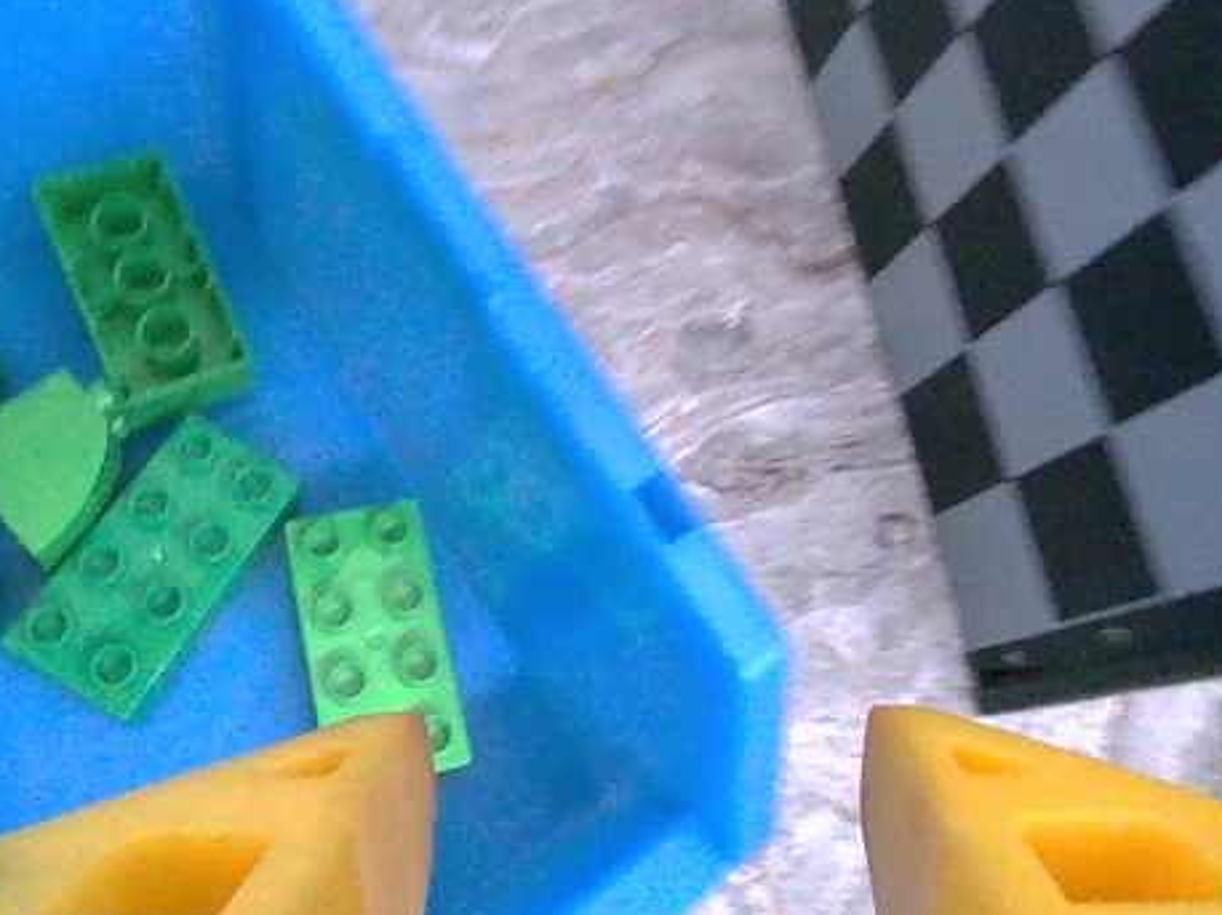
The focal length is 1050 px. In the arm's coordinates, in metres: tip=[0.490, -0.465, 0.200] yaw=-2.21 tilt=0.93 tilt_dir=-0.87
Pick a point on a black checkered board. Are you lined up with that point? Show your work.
Black checkered board: at (1124, 188)
Spot straight below the gripper: (427, 834)
Offset right in the picture ≈ 0.134 m
Offset up in the picture ≈ 0.135 m
Picture right, in the arm's axes = (cos(yaw), sin(yaw)) = (cos(-2.21), sin(-2.21)) = (-0.597, -0.803)
Picture up, in the arm's axes = (-sin(yaw), cos(yaw)) = (0.803, -0.597)
Move = offset right * picture right + offset up * picture up = 0.134 * (-0.597, -0.803) + 0.135 * (0.803, -0.597) = (0.028, -0.188) m
Goal = tip + move = (0.490, -0.465) + (0.028, -0.188) = (0.518, -0.653) m
Length of the move = sqrt(0.028^2 + (-0.188)^2) = 0.190 m
Lined up (within 0.02 m)? 0.190 >= 0.02, so no
